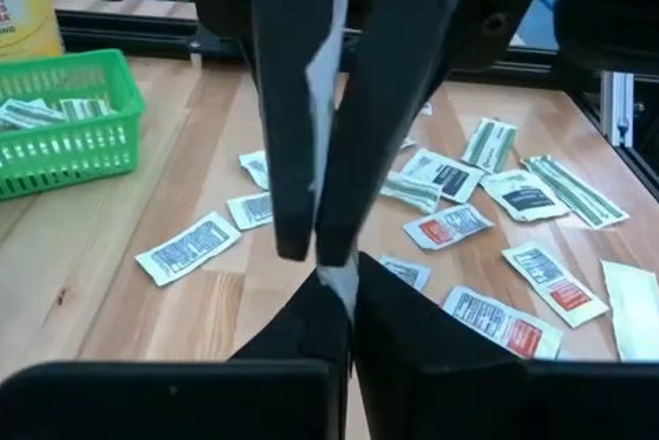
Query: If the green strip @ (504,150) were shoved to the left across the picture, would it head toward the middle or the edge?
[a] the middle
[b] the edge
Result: [a]
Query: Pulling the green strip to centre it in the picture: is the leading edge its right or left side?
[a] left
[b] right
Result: [a]
